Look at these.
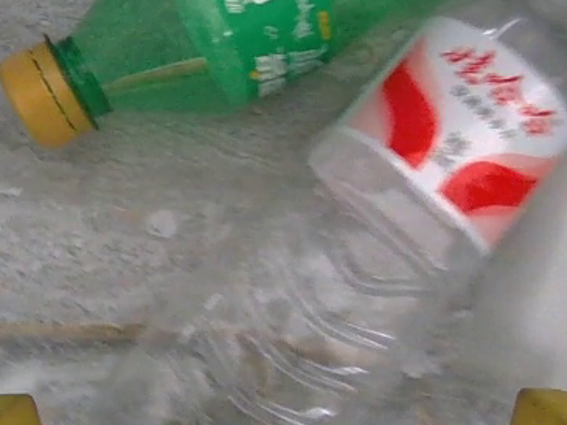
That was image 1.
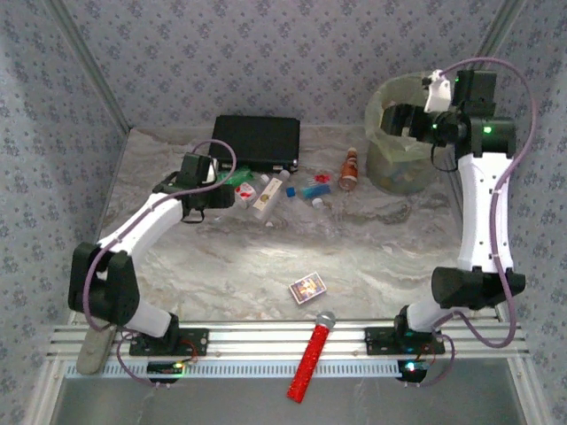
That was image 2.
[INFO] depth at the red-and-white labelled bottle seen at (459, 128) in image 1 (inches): 6.6
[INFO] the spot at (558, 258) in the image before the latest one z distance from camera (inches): 7.1
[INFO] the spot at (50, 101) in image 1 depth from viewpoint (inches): 6.7
